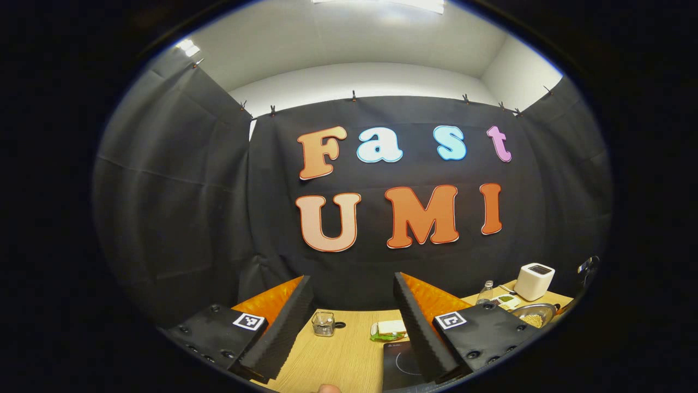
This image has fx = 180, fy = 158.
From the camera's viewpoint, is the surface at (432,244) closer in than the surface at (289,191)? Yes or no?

yes

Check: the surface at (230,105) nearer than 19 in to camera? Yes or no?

no

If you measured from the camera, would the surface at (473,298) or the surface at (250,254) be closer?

the surface at (473,298)

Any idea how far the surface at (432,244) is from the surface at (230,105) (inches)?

approximately 54.0 in

